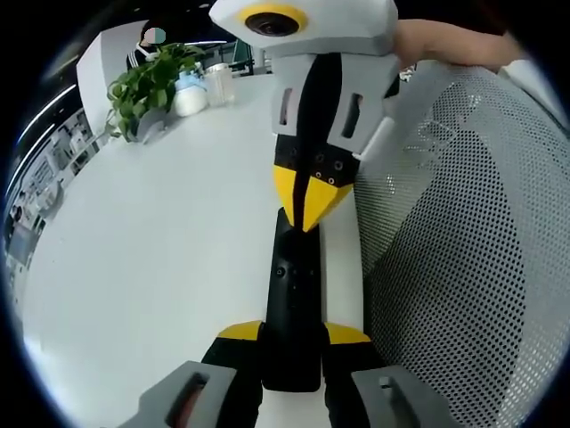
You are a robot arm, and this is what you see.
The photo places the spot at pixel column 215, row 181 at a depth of 225 millimeters.
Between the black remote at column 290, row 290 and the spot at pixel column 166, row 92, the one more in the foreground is the black remote at column 290, row 290.
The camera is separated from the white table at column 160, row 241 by 172 millimeters.
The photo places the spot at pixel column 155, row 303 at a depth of 130 millimeters.
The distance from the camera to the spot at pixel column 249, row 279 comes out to 149 millimeters.
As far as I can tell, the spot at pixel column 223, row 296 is 139 millimeters from the camera.
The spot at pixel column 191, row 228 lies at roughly 181 millimeters from the camera.
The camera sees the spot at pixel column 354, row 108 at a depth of 88 millimeters.
